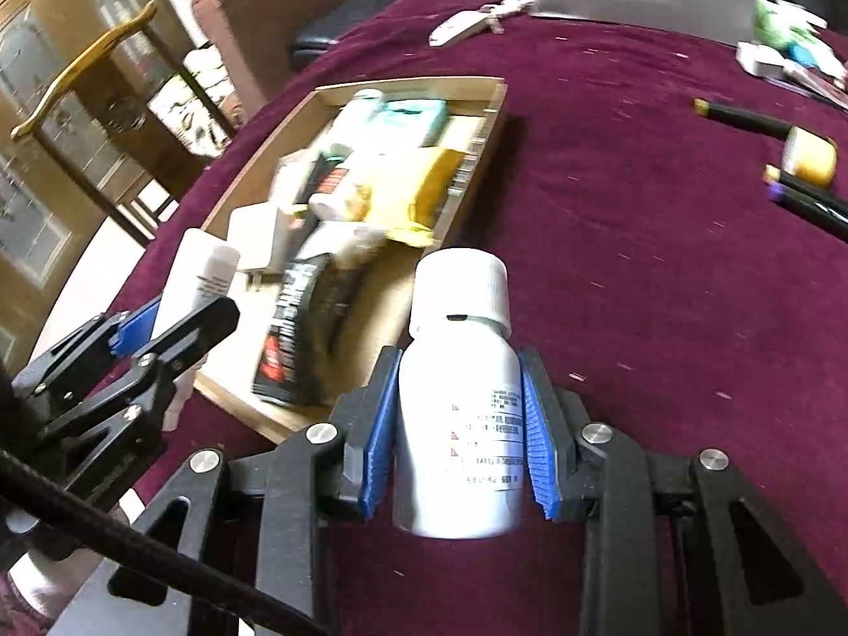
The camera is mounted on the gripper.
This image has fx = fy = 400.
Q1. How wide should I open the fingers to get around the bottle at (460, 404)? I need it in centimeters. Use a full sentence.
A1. A grasp on the bottle at (460, 404) requires a jaw opening of about 3.1 centimeters.

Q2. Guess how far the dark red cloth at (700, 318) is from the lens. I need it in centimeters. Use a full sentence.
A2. In this image, the depth of the dark red cloth at (700, 318) is roughly 19.4 centimeters.

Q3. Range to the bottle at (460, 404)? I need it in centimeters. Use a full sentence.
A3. The bottle at (460, 404) is at a depth of 8.9 centimeters.

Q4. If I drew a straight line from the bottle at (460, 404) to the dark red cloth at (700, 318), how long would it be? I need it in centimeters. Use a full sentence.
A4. The bottle at (460, 404) and the dark red cloth at (700, 318) are 17.3 centimeters apart.

